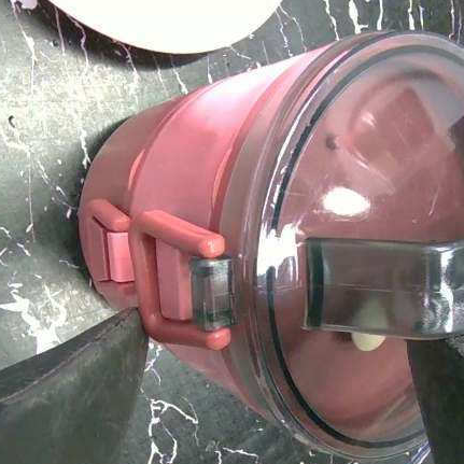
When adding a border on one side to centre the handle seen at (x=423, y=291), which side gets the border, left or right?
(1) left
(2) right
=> 2
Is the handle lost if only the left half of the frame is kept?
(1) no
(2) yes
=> 2
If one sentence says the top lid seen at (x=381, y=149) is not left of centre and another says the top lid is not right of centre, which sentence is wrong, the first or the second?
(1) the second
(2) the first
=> 1
